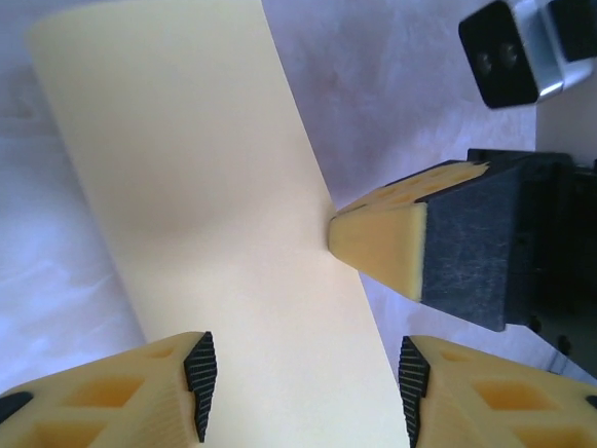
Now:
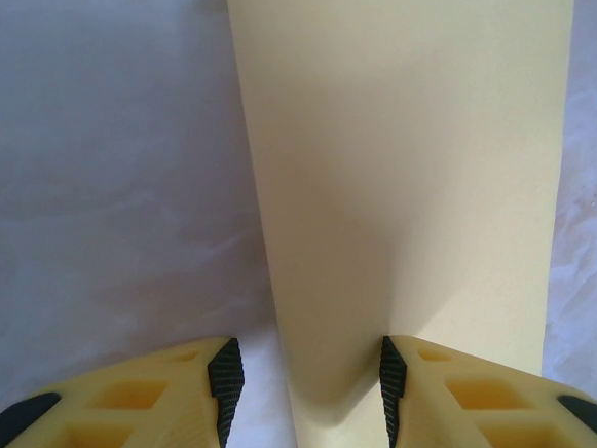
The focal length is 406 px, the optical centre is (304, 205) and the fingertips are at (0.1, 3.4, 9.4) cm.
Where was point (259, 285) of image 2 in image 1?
[122, 306]
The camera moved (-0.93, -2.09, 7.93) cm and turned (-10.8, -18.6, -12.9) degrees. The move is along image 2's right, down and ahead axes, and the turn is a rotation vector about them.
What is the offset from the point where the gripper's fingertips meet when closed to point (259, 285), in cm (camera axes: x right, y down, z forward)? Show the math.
Same point in image 1: (122, 306)
Lens distortion: small
Corrected for the turn = (122, 306) rotated by (10.8, 18.6, 12.9) degrees = (258, 198)
Shift in y = 198 - 285 = -87 px
Pixels from centre = 198 - 205 = -7 px
Depth = (focal length * move down - pixels from centre * move ahead) / shift = (406 * (-2.09) - (-7) * 7.93) / (-87) = (-848.54 - (-55.51)) / (-87) = -793.03 / (-87) = 9.1 cm
Right of the camera = (x - centre x) * depth / focal length = (259 - 304) * 9.1 / 406 = -1.0 cm
Down from the camera = (y - centre y) * depth / focal length = (285 - 205) * 9.1 / 406 = 1.8 cm
From the fingertips = (right, down, depth) - fingertips = (-1.0, 1.8, 9.1) - (0.1, 3.4, 9.4) = (-1.1, -1.6, -0.3) cm
Between the fingers? maybe
